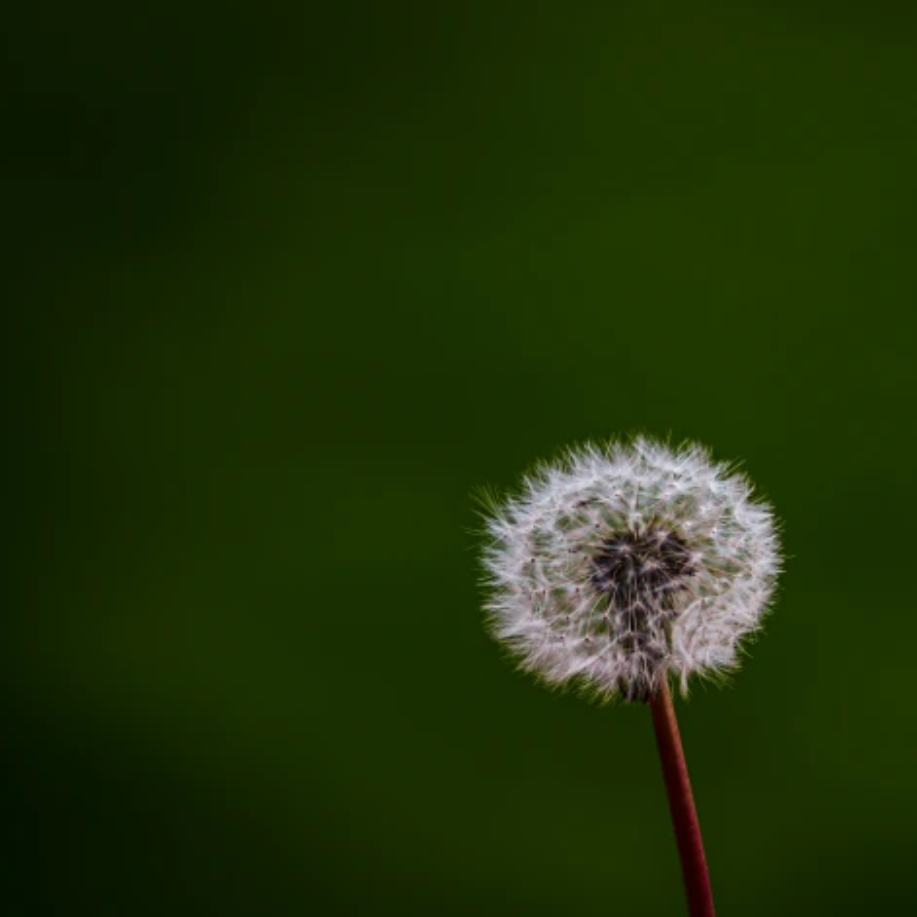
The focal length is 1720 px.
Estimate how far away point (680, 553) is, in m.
0.230
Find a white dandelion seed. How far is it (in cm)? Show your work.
Position in the image: (629, 569)
Edge pixels: (489, 592), (777, 546)
Span in the image = √((777 − 489)² + (592 − 546)²) = 292 px
Physical span ≈ 4.0 cm
Distance = focal length × physical span ÷ span in the image = 1720 × 4.0 ÷ 292 = 23.6 cm
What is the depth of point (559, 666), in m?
0.232
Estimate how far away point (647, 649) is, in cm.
21.9
